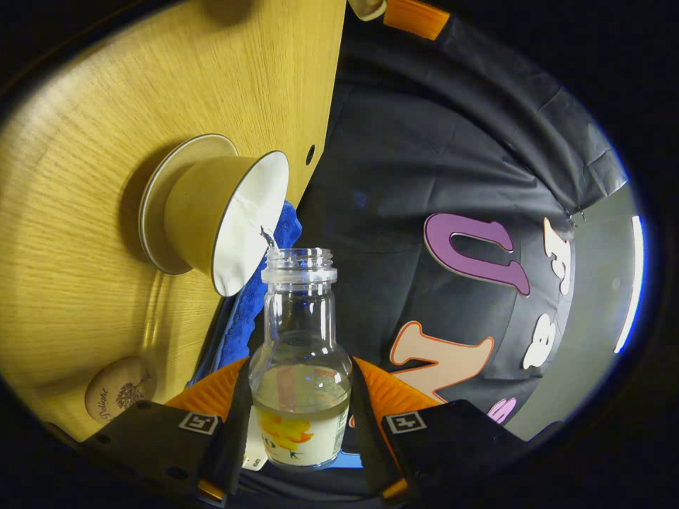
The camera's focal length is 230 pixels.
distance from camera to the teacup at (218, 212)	3.5 in
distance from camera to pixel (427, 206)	22.6 in
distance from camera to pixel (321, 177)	24.2 in
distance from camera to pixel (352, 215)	24.0 in
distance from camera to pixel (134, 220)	3.8 in
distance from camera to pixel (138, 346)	4.8 in
